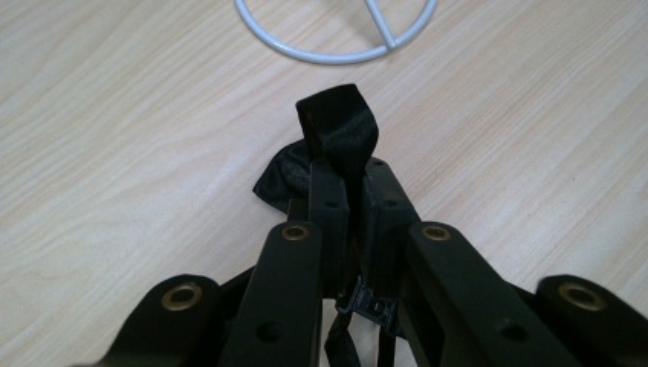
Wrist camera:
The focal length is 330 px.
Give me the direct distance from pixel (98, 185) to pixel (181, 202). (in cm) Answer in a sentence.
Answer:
Measured point to point, pixel (98, 185) and pixel (181, 202) are 4.9 centimeters apart.
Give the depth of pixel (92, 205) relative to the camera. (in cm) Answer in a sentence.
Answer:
Measured from the camera, pixel (92, 205) is 18.3 centimeters away.
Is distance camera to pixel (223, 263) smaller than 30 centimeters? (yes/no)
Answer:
yes
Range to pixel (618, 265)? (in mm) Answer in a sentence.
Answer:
The camera is separated from pixel (618, 265) by 174 millimeters.
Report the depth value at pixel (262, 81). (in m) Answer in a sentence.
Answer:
The estimated depth of pixel (262, 81) from the camera is 0.202 meters.
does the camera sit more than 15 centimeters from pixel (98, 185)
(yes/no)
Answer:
yes
